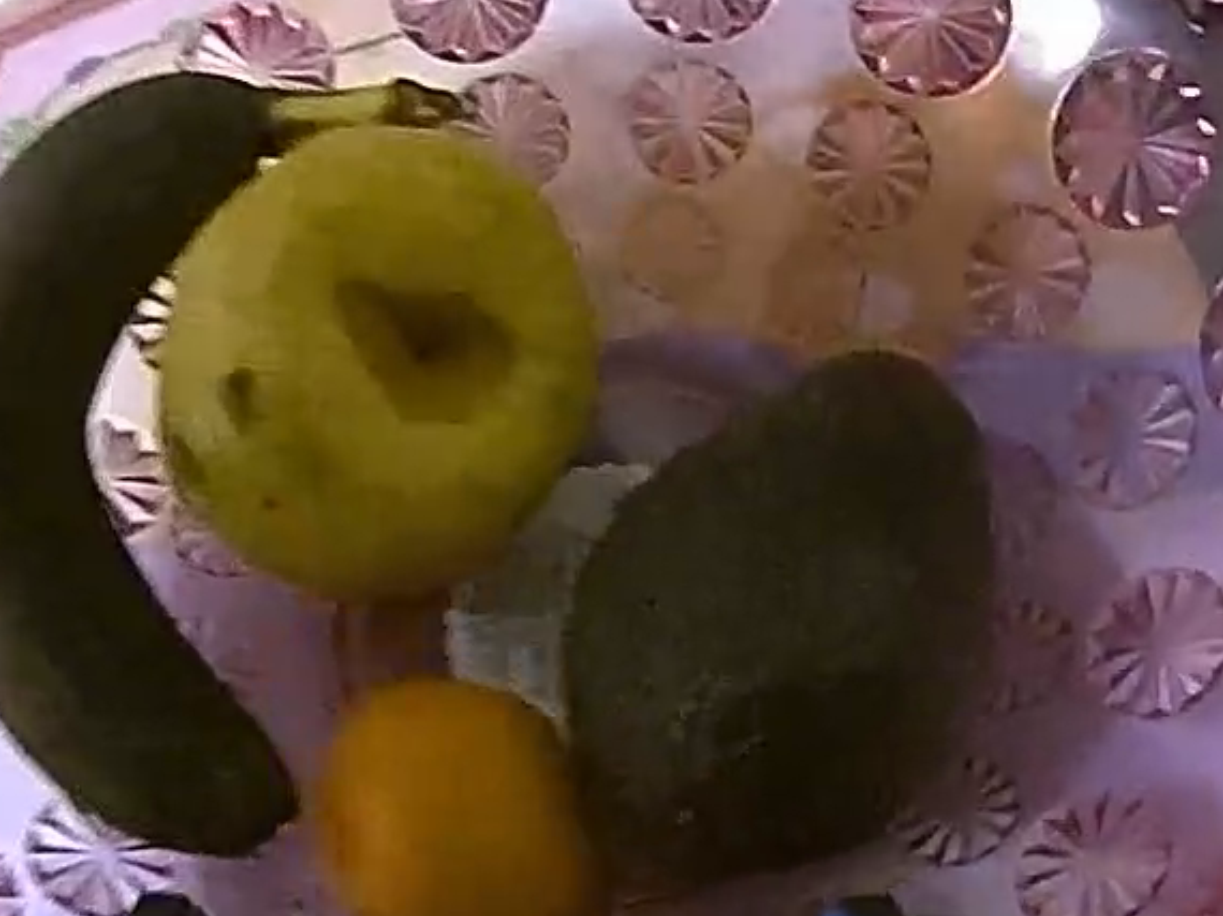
To increase the gap between the dark avocado and the yellow pear by moving only the dark avocado, do I sweep it right or left in the image?
right

Which side of the photo is the yellow pear on, right or left?
left

If a plate must go to the left of both the mandarin at [455, 820] and the dark overripe banana in the image, which one must it go beside, the dark overripe banana or the mandarin at [455, 820]?
the dark overripe banana

Which way should the dark overripe banana slide to reach the nearer side edge of the photo, right or left?
left

If a gradient fades the image to black at its bottom edge, which of the mandarin at [455, 820] or the dark overripe banana would be dimmed more?
the mandarin

Which side of the mandarin at [455, 820] is the midpoint between the dark avocado and the mandarin at [455, 820], left or right?
right

